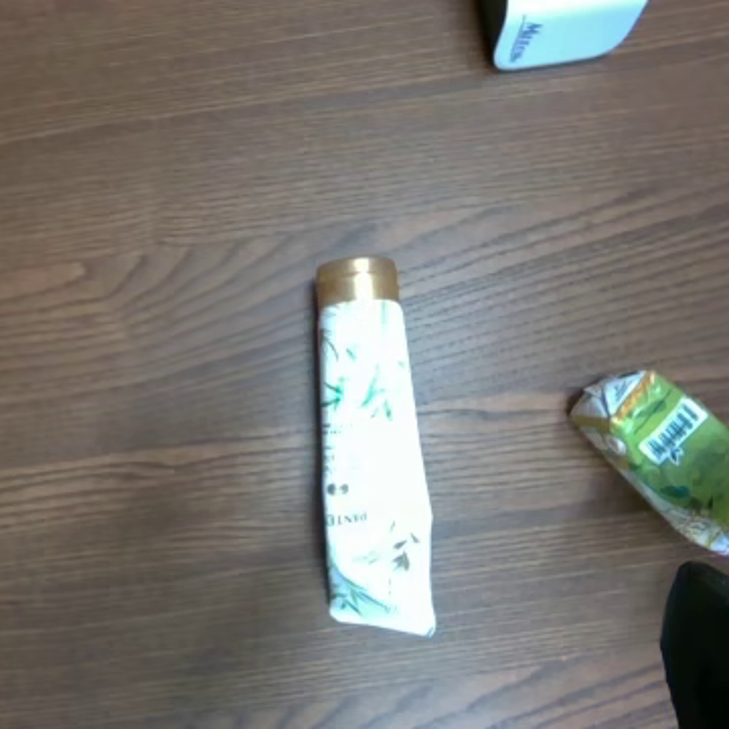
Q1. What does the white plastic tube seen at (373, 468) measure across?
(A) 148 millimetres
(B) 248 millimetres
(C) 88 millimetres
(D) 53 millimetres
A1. (D)

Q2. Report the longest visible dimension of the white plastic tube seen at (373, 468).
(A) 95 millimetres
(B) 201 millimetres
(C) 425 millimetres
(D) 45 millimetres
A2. (B)

